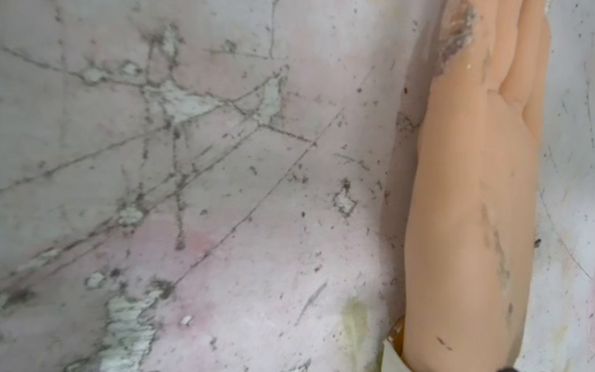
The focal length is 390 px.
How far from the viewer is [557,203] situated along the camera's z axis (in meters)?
0.225

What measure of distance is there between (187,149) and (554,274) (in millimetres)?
248

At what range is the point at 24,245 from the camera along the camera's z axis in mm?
93

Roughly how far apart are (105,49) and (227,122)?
0.033 meters

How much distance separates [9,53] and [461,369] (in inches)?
5.81

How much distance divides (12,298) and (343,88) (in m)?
0.103

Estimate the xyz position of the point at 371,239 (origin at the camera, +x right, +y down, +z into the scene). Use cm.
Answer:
(3.0, 1.9, 15.0)

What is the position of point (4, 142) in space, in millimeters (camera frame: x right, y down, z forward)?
(-61, -9, 88)

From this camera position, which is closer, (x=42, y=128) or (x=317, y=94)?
(x=42, y=128)

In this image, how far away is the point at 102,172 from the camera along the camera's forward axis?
3.86 inches

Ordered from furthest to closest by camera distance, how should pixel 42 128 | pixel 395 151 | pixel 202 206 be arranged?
pixel 395 151 → pixel 202 206 → pixel 42 128

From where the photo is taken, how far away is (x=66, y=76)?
0.091 metres

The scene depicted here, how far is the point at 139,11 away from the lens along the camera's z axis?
0.311ft

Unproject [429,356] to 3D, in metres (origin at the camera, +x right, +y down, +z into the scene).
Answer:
(0.046, 0.055, 0.131)

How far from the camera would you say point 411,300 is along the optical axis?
135mm

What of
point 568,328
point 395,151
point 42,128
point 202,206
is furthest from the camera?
point 568,328

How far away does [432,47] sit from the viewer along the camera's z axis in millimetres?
146

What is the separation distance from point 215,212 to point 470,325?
88 millimetres

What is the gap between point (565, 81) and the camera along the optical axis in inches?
7.97

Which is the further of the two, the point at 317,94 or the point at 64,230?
the point at 317,94

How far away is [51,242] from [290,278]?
0.068m

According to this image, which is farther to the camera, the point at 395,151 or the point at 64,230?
the point at 395,151

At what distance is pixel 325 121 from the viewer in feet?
0.420
